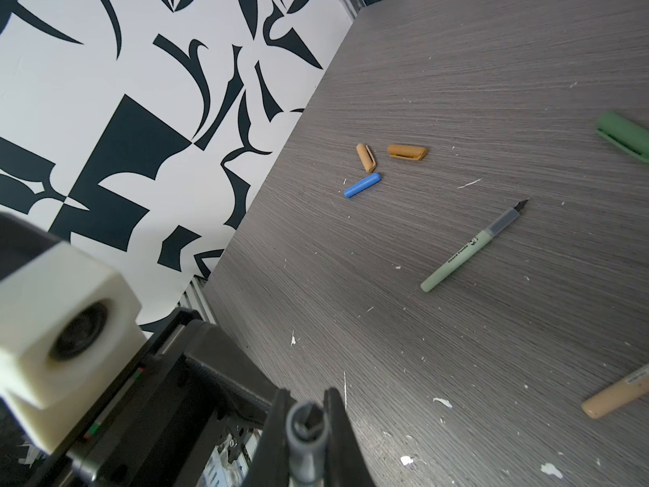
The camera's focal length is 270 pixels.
**In top-left-origin pixel coordinates, would checking whether the y of the tan pen near [622, 388] is below the y of the blue pen near [373, 178] numerically return true?
A. no
B. yes**
A.

**If the image were rotated 180 degrees in its own plane, which side of the blue pen near [373, 178] would the tan pen near [622, 388] be on, right or left?
A. right
B. left**
B.

**Is it false that the green pen cap near [625, 134] sits right of the photo's centre?
A. yes
B. no**
B.

**Which direction, left or right, would the blue pen near [373, 178] need to go to end up on the other side of the green pen cap near [625, 134] as seen by the camera?
A. right
B. left**
A.

**Drag the tan pen near [622, 388] horizontally toward the nearest side edge of the frame. Which of its sides is at the front, right or left?
A. right
B. left**
A.

